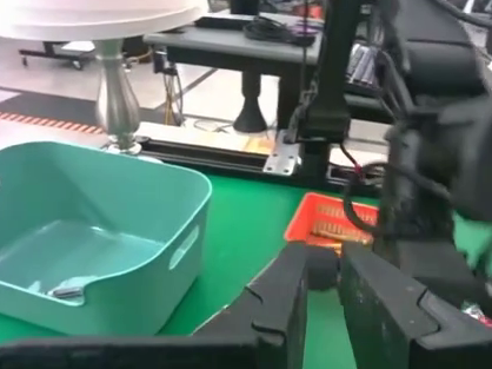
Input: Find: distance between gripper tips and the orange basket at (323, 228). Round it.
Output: That's about 0.45 meters.
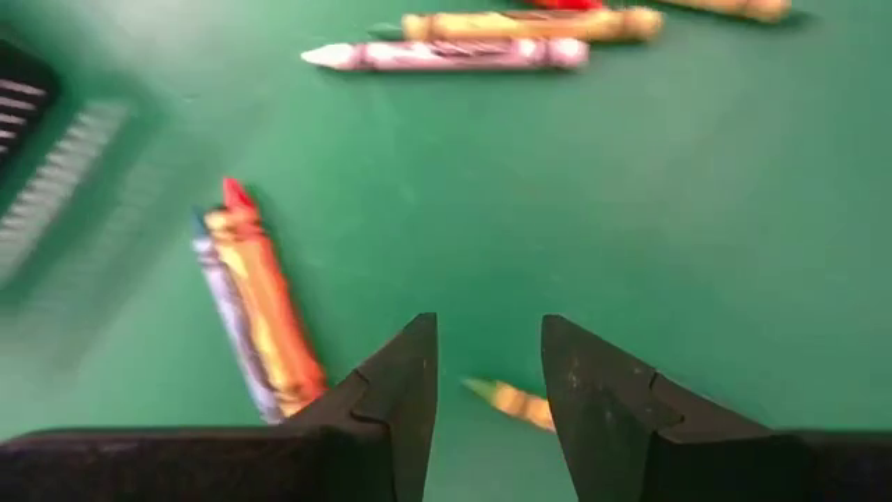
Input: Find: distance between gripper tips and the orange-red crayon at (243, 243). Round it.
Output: That's about 0.10 meters.
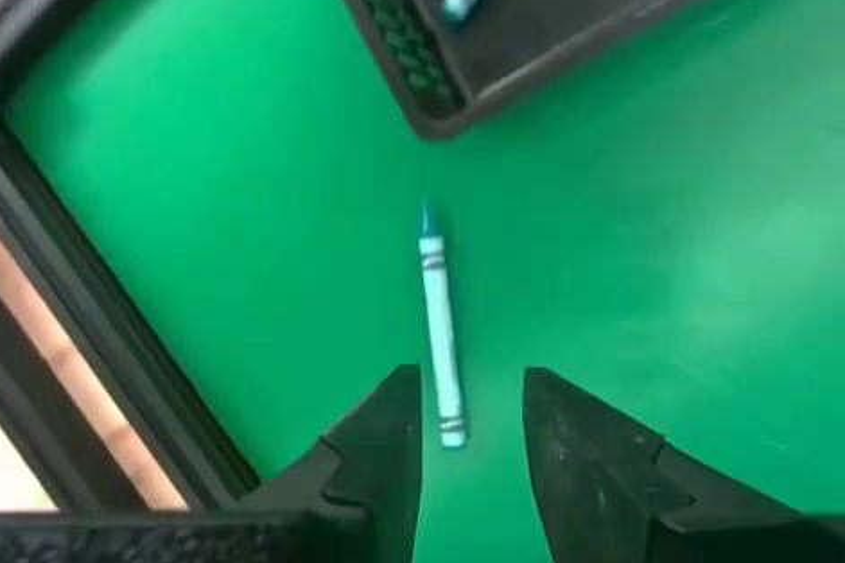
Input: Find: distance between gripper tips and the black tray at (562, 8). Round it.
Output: That's about 0.15 meters.
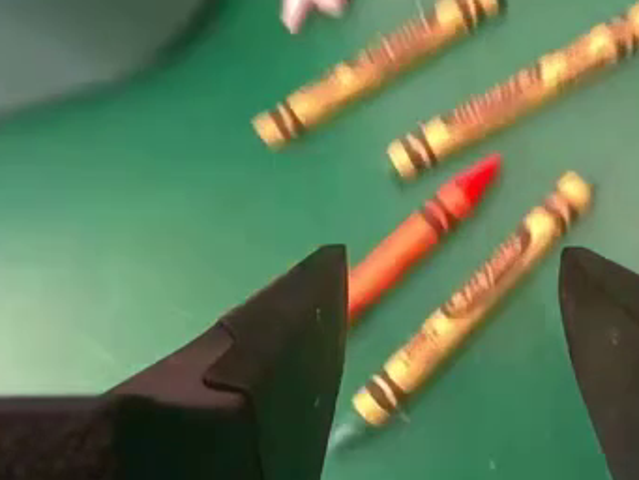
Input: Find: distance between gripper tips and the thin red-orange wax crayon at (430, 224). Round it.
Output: That's about 0.05 meters.
